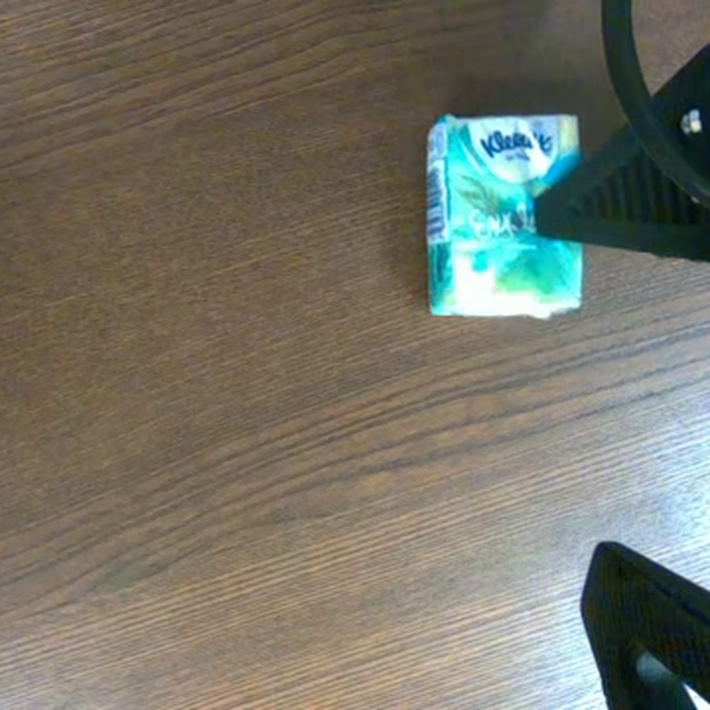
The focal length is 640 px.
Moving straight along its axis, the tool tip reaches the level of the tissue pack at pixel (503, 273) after 16 cm.
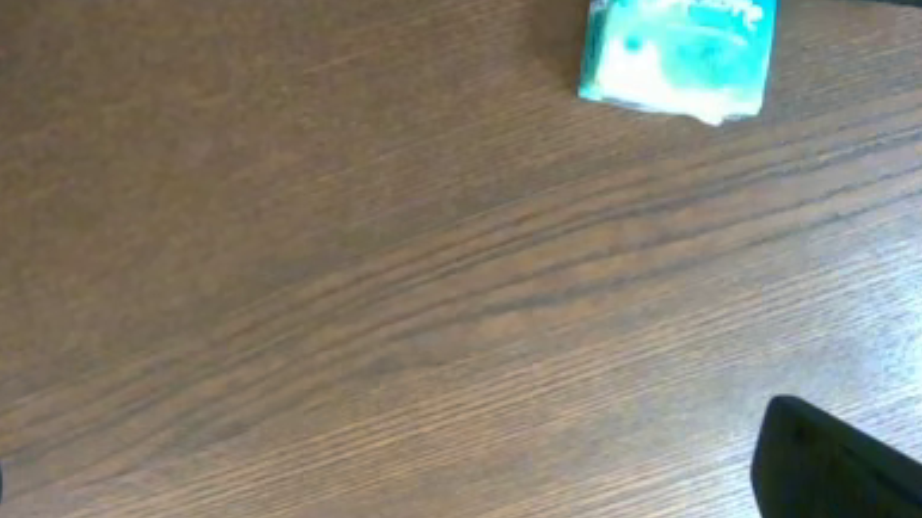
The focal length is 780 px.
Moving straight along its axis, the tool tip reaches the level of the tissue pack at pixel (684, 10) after 17 cm.
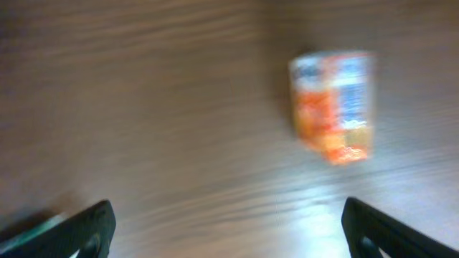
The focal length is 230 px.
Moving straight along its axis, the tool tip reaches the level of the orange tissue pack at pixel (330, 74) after 8 cm.
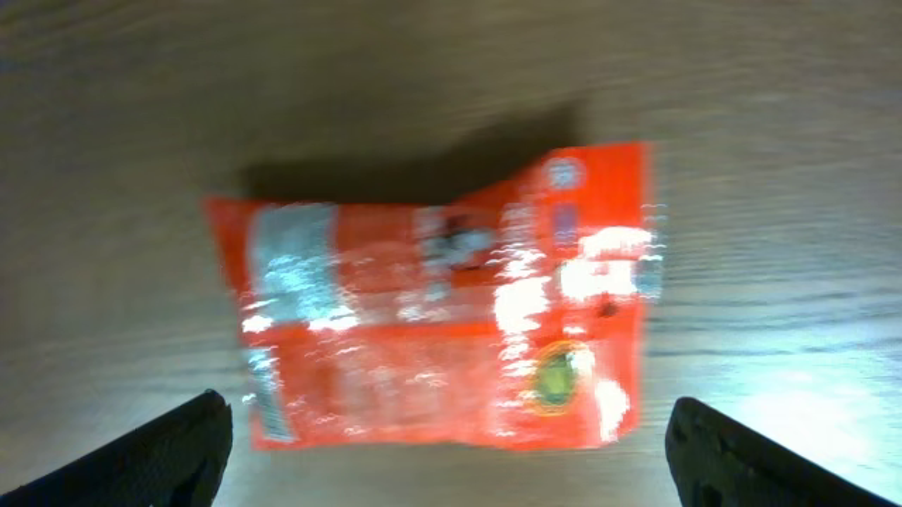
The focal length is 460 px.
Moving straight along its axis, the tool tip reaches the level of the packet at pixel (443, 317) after 6 cm.
